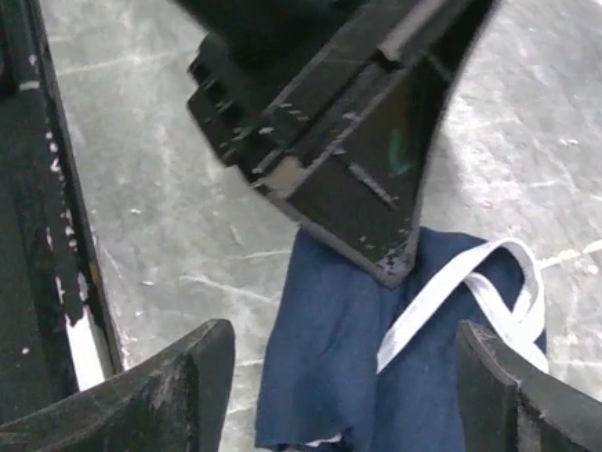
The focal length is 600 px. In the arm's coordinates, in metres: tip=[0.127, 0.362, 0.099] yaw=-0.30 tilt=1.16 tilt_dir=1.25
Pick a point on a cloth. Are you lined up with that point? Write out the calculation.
Cloth: at (359, 402)
Where the gripper would land if it went straight down: (343, 365)
Offset right in the image: about 0.006 m
Offset up in the image: about -0.012 m
Image right, in the arm's axes = (cos(yaw), sin(yaw)) = (cos(-0.30), sin(-0.30)) = (0.955, -0.296)
Image up, in the arm's axes = (-sin(yaw), cos(yaw)) = (0.296, 0.955)
Move = offset right * image right + offset up * image up = 0.006 * (0.955, -0.296) + (-0.012) * (0.296, 0.955) = (0.002, -0.013) m
New position = tip + move = (0.127, 0.362) + (0.002, -0.013) = (0.129, 0.349) m
Distance to move = sqrt(0.002^2 + (-0.013)^2) = 0.013 m
Lined up (within 0.02 m)? 0.013 < 0.02, so yes
